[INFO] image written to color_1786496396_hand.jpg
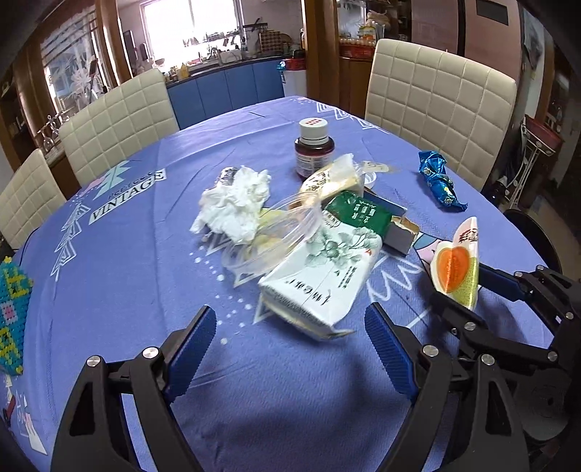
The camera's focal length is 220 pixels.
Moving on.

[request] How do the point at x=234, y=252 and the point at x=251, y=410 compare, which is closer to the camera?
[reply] point at x=251, y=410
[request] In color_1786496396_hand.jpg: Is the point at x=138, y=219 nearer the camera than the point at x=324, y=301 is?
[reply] No
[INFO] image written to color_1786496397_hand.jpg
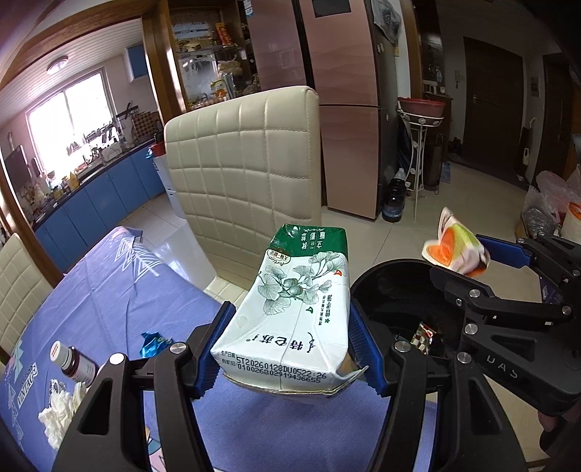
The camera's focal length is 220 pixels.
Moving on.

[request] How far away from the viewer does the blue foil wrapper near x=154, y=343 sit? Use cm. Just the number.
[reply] 17.7
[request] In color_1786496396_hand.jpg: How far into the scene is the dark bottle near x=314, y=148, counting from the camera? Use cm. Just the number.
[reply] 22.0
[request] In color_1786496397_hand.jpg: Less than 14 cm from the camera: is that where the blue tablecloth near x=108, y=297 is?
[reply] No
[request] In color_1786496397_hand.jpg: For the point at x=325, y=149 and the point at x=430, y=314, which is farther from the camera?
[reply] point at x=325, y=149
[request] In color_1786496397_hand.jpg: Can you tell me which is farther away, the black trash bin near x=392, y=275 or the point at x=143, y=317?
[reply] black trash bin near x=392, y=275
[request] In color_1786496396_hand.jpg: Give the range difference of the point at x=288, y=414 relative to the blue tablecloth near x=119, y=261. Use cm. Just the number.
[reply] -9.4
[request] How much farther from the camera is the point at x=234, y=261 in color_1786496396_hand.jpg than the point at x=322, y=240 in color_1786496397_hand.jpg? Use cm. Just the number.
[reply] 4.6
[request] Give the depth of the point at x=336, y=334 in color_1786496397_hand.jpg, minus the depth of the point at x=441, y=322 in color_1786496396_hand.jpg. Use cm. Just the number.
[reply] -5.4
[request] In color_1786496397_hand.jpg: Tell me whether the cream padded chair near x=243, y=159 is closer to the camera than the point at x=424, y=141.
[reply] Yes
